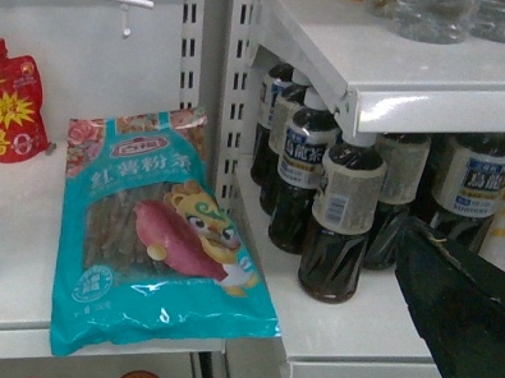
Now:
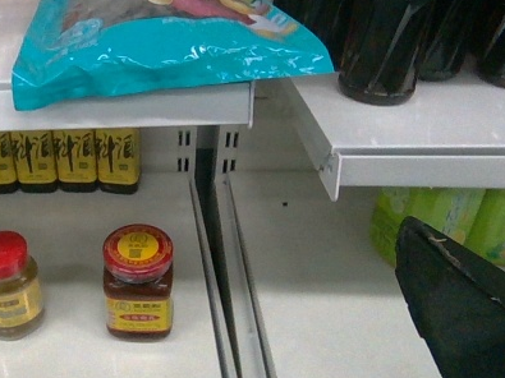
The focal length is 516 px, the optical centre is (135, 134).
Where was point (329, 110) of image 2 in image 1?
[289, 308]
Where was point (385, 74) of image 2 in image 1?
[332, 282]
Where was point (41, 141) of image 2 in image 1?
hidden
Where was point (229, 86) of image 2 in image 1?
[207, 338]
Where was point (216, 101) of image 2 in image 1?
[197, 342]
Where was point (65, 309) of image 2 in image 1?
out of view
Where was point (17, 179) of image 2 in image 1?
hidden
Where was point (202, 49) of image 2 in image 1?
[186, 314]
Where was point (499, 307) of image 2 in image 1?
on the gripper
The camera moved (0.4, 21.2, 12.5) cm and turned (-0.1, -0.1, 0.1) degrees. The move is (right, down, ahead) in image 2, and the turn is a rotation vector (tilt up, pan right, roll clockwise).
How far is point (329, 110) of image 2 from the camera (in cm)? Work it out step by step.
Same point in image 1: (289, 308)
Lens distortion: small
Without the rotation = (289, 308) rotated by (0.1, 0.1, -0.1) degrees = (290, 307)
Shift in y = 307 − 110 = 197 px
Pixels from centre = 307 − 134 = 173 px
Depth = (focal length × move down − pixels from centre × move ahead) ÷ shift = (516 × 21.2 − 173 × 12.5) ÷ 197 = (10939.2 − 2162.5) ÷ 197 = 8776.7 ÷ 197 = 44.6 cm
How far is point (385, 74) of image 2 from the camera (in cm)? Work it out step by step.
Same point in image 1: (332, 282)
Lens distortion: small
Without the rotation = (332, 282) rotated by (0.1, 0.1, -0.1) degrees = (333, 281)
Shift in y = 281 − 74 = 207 px
Pixels from centre = 281 − 134 = 147 px
Depth = (focal length × move down − pixels from centre × move ahead) ÷ shift = (516 × 21.2 − 147 × 12.5) ÷ 207 = (10939.2 − 1837.5) ÷ 207 = 9101.7 ÷ 207 = 44.0 cm
